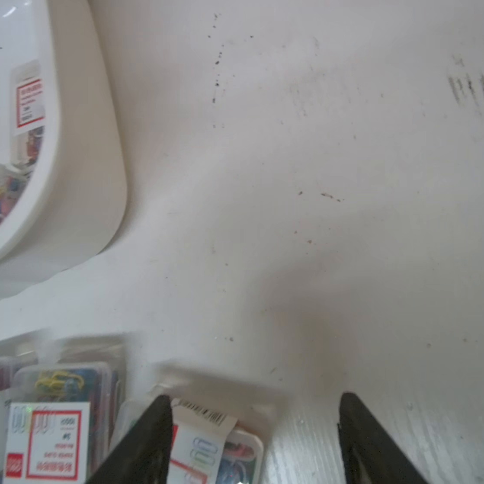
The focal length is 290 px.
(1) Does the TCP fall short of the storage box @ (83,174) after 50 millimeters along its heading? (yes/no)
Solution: yes
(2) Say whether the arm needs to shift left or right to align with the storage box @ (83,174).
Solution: left
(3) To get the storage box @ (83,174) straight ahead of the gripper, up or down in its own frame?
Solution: up
